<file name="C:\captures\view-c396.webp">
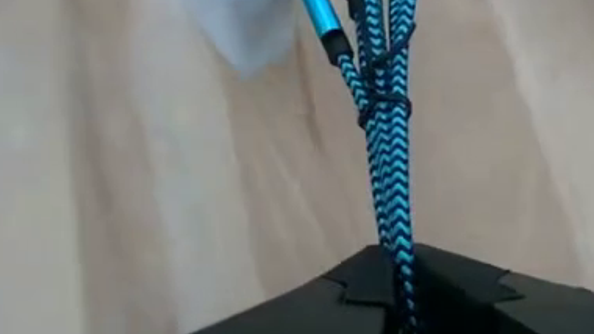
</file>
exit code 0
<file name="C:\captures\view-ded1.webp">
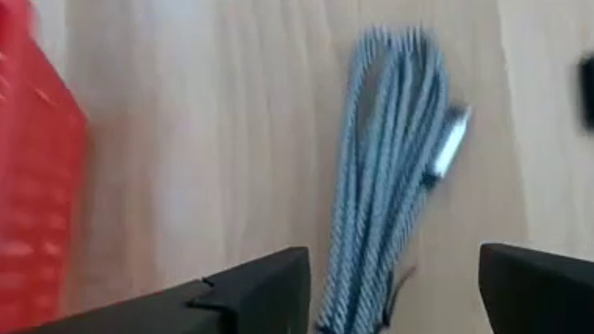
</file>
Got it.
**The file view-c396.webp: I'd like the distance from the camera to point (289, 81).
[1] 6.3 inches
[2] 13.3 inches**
1

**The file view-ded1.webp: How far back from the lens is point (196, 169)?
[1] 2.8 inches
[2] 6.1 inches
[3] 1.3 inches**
2

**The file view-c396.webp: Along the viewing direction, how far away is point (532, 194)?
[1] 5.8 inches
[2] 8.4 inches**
1

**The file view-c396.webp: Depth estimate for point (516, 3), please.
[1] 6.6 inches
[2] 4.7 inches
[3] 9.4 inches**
1

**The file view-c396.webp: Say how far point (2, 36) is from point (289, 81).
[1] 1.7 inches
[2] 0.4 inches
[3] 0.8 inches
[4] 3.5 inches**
4

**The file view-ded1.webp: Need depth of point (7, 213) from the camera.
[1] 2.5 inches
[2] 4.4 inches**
2

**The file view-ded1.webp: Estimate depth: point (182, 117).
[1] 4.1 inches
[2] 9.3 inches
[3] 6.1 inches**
3

